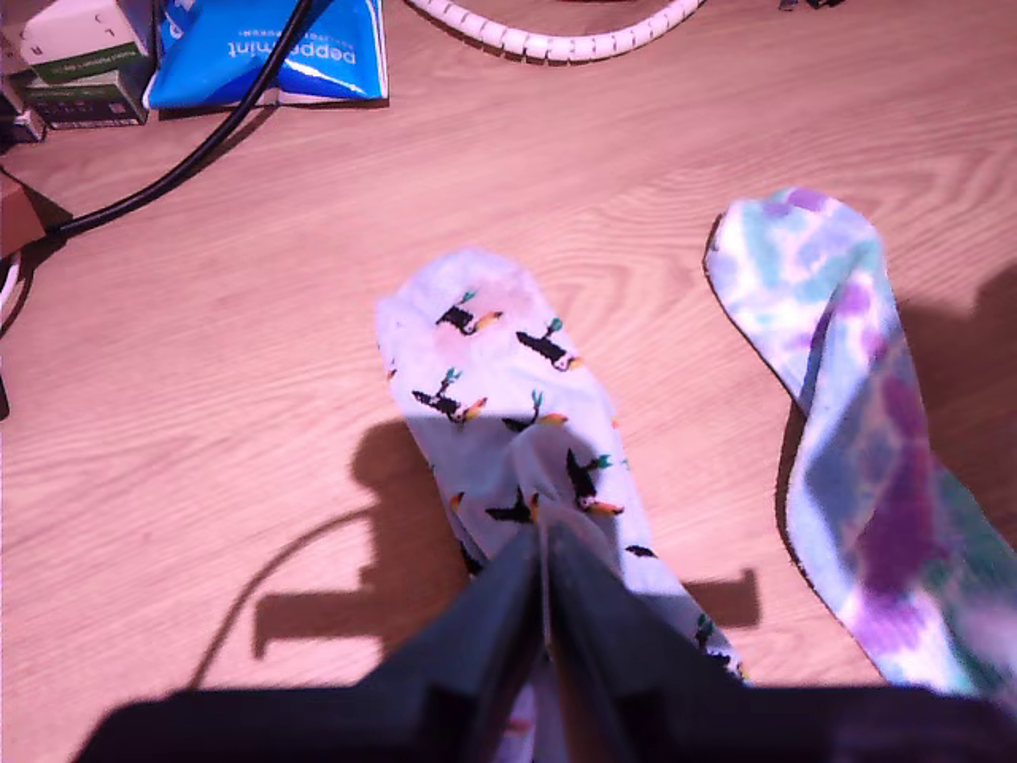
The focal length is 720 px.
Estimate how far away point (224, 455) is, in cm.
30.7
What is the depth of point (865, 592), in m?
0.275
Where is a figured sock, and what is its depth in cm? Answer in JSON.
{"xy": [510, 420], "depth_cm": 27.6}
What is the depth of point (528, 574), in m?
0.110
